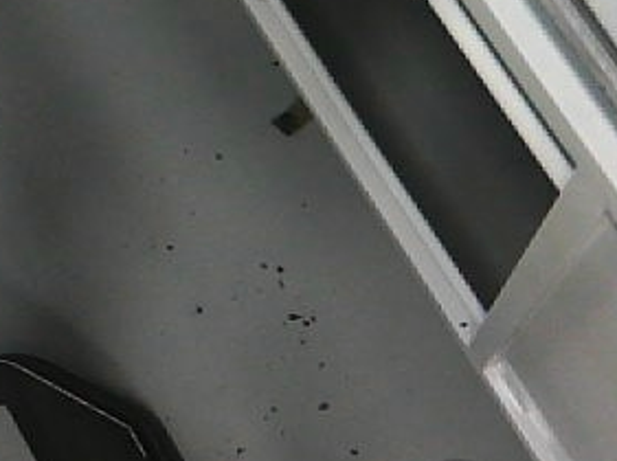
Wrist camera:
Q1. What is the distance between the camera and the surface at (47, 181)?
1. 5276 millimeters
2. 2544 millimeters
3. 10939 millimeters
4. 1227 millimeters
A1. 4.

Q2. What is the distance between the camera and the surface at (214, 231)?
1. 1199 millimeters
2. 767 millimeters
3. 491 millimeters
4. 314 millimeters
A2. 1.

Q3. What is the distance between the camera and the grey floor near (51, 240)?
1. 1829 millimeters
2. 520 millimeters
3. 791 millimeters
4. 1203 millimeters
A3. 4.

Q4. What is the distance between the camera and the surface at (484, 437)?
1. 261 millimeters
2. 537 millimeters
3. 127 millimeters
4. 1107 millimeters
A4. 4.

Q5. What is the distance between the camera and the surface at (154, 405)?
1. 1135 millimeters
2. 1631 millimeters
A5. 1.

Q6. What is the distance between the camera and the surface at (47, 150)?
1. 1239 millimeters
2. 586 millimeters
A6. 1.

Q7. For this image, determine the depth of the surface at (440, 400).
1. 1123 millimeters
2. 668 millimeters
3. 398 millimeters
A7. 1.

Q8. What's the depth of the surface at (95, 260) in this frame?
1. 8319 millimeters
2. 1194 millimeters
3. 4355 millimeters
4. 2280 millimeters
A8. 2.

